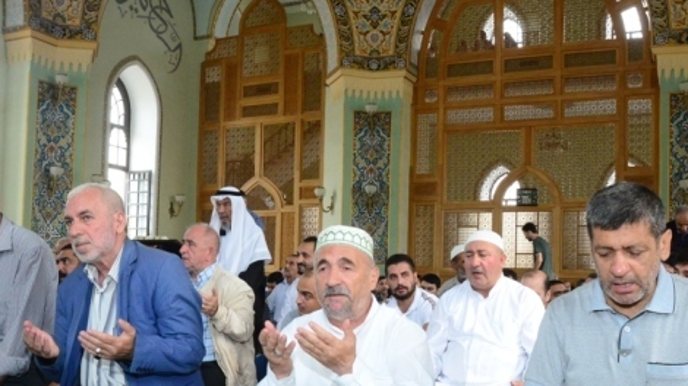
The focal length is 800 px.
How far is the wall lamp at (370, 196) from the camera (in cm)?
993.8
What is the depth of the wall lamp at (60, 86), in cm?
940.2
